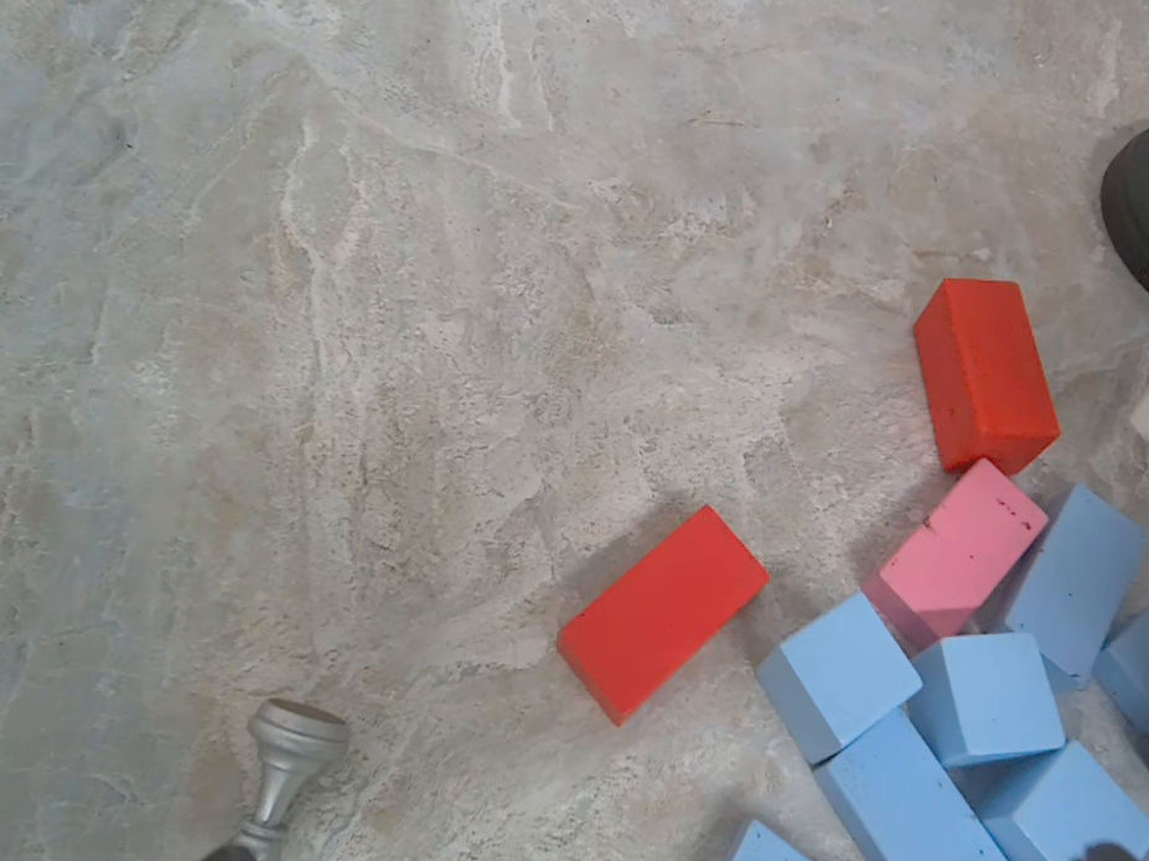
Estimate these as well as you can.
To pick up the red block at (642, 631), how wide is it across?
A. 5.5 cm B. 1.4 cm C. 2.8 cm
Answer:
C. 2.8 cm
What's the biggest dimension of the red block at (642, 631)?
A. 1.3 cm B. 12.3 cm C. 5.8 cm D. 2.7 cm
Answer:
C. 5.8 cm
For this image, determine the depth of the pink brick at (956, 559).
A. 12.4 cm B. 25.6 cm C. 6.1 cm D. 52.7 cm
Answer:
B. 25.6 cm
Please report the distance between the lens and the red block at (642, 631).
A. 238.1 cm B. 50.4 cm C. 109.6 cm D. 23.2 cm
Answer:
D. 23.2 cm
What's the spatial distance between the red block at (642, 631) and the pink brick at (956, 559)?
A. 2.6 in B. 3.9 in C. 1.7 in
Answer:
B. 3.9 in
